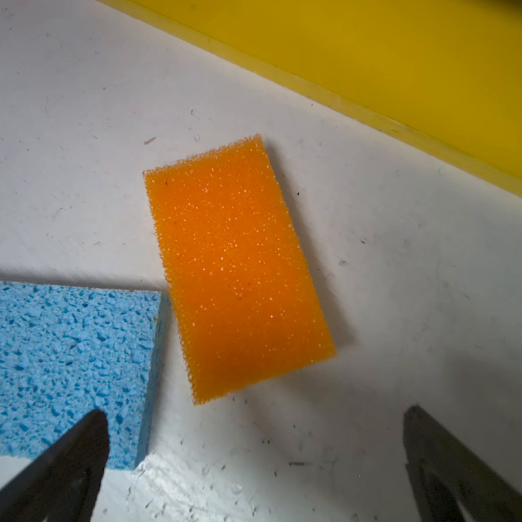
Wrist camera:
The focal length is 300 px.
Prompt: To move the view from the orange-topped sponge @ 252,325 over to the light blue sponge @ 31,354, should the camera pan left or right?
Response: left

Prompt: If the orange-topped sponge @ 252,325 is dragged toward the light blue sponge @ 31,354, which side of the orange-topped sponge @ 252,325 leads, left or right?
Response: left

